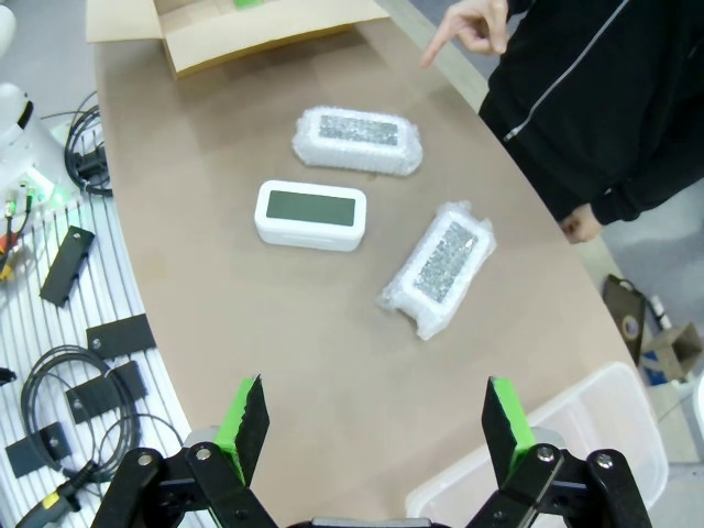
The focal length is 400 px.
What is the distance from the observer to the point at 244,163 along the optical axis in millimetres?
551

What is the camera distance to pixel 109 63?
60.5 cm

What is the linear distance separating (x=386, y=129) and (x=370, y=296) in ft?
0.774

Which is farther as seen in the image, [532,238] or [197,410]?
[532,238]

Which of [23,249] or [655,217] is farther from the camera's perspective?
[655,217]

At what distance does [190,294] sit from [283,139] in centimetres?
26.7

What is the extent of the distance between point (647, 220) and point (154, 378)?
2.350 metres

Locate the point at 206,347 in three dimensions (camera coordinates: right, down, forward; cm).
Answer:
(-17.7, 9.0, 45.7)

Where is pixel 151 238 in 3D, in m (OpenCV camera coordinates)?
(-0.274, -0.047, 0.497)

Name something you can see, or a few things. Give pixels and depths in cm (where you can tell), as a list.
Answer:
- open cardboard box (242, 29): 50.5 cm
- unwrapped clock (311, 216): 48.2 cm
- clear plastic bin (605, 424)

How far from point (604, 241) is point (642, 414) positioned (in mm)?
1588

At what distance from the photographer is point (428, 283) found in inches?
18.20

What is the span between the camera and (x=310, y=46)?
65.6cm

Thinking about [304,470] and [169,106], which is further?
[169,106]

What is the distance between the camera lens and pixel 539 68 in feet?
1.849

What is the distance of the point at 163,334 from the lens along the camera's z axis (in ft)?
1.494

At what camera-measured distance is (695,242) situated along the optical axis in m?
1.806

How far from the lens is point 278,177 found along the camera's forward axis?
54.8 centimetres
